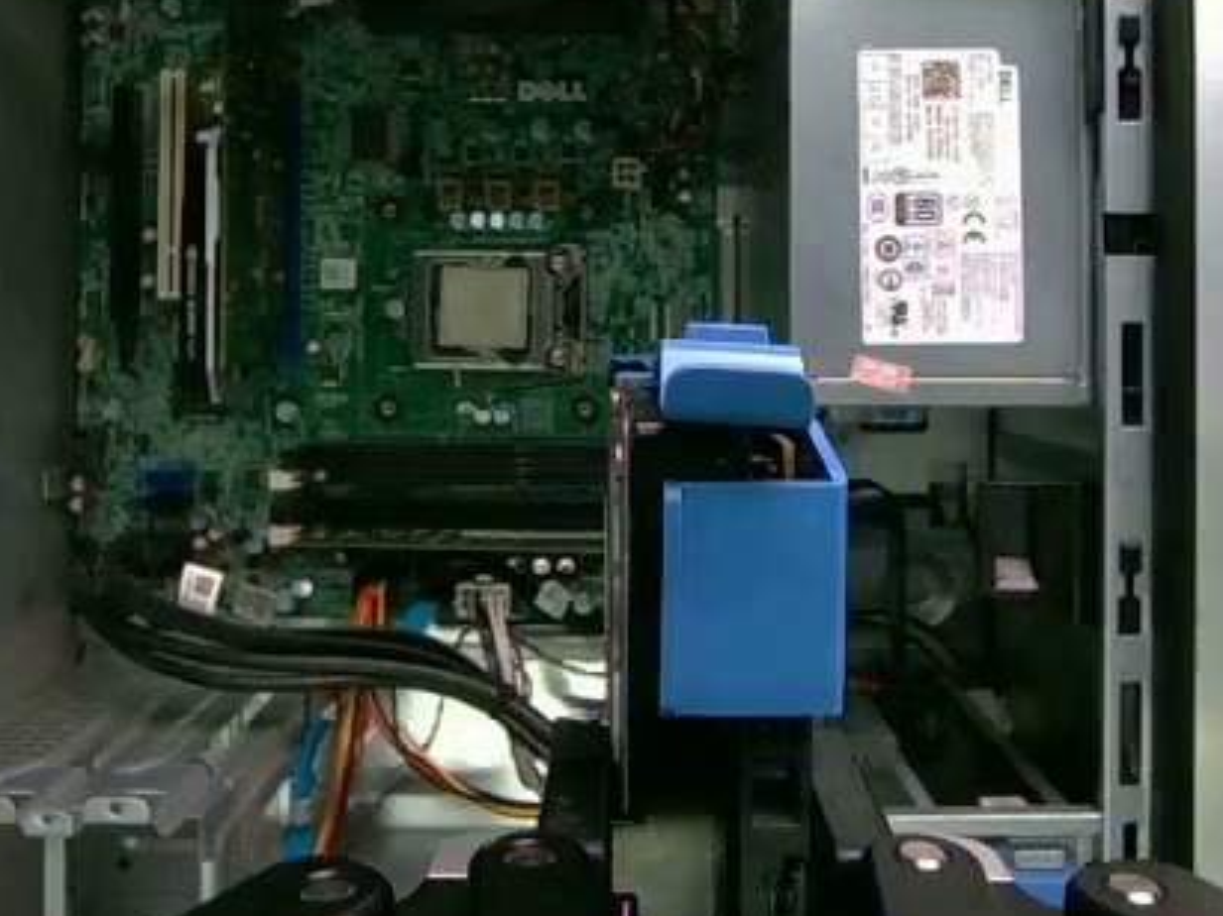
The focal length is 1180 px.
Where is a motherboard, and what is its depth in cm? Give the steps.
Location: (373, 254)
Edges: (81, 288), (714, 303)
Span in the image = √((714 − 81)² + (303 − 288)²) = 633 px
True span ≈ 24.1 cm
Depth = focal length × true span / span in the image = 1180 × 24.1 / 633 = 44.9 cm
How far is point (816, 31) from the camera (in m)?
0.309
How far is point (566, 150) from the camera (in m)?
0.448
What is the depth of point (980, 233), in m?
0.308
